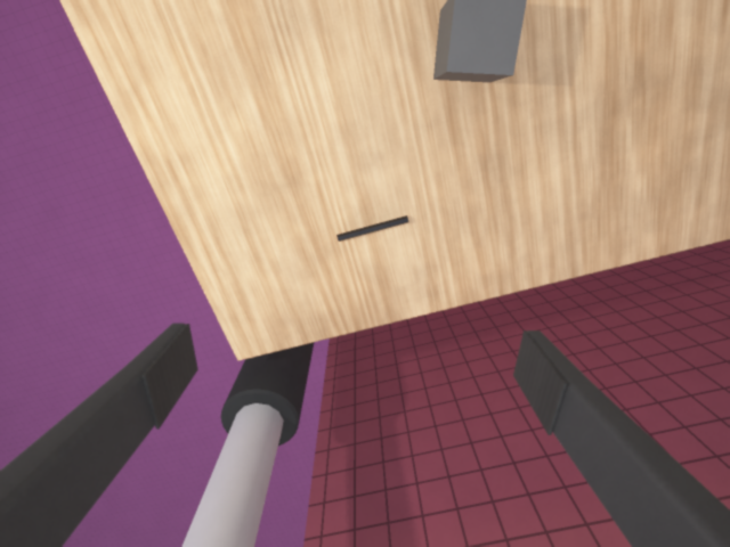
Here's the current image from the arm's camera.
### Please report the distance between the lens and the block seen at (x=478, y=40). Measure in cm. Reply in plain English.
I'd say 25.0 centimetres.

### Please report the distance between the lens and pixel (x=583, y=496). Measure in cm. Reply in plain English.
I'd say 43.9 centimetres.

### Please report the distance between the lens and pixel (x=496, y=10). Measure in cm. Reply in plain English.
I'd say 24.4 centimetres.

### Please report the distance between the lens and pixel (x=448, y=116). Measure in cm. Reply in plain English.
I'd say 31.4 centimetres.

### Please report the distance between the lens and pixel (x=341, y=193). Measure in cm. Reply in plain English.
I'd say 33.7 centimetres.

